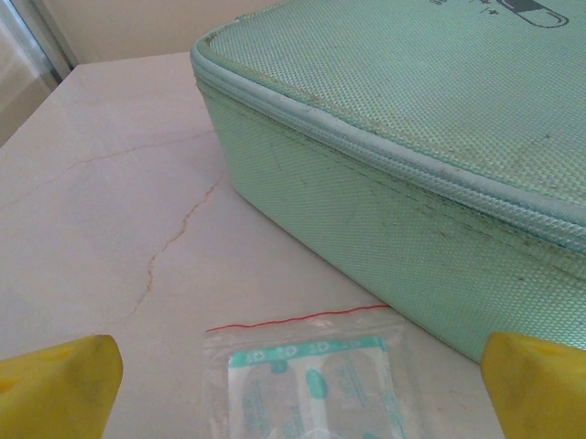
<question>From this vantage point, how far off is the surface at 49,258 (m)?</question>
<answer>about 0.215 m</answer>
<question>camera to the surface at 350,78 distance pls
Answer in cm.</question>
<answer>about 13.3 cm</answer>
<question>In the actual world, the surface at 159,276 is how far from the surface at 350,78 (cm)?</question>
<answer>about 14.0 cm</answer>
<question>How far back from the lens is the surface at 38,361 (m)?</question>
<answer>about 0.076 m</answer>
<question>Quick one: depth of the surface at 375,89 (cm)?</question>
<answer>about 12.7 cm</answer>
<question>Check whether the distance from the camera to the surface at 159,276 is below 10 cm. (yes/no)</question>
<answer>no</answer>
